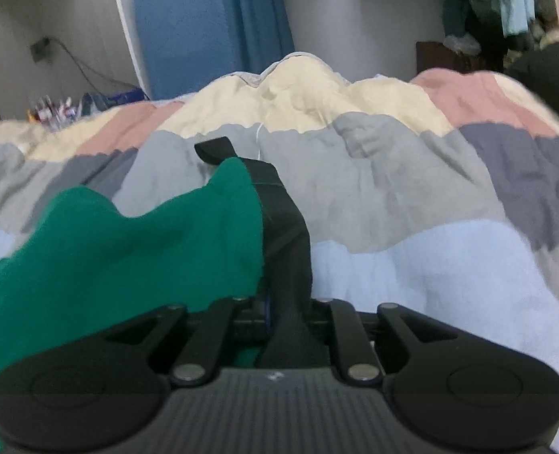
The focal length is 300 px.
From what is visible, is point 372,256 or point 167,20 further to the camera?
point 167,20

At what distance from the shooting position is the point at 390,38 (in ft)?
5.834

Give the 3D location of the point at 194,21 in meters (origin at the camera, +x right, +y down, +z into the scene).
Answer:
(-0.354, -0.858, 0.982)

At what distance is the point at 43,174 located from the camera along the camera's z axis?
0.381 meters

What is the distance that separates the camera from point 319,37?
182.9 cm

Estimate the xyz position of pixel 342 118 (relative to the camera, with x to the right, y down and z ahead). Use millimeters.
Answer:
(65, -110, 283)

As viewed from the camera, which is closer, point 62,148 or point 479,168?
point 479,168

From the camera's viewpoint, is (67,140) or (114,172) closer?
(114,172)

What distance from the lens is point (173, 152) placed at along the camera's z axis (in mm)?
335

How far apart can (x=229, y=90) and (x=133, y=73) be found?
101.5cm

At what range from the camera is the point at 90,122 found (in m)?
0.512

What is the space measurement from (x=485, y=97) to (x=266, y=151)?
0.323m

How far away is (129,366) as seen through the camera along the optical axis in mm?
54

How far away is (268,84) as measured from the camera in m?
0.407

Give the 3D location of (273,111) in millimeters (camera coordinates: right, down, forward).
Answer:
(-7, -147, 357)

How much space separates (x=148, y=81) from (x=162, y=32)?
24.7 cm

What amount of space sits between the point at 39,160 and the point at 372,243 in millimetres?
597

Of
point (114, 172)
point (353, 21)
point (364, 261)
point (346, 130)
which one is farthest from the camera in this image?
point (353, 21)

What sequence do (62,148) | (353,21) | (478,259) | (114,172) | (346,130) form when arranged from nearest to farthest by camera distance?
1. (478,259)
2. (346,130)
3. (114,172)
4. (62,148)
5. (353,21)

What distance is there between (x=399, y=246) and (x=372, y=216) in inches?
1.47

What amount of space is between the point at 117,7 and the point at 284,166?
1.280 meters

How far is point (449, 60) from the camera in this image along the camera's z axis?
1446mm

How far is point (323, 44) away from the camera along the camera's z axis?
1863 mm
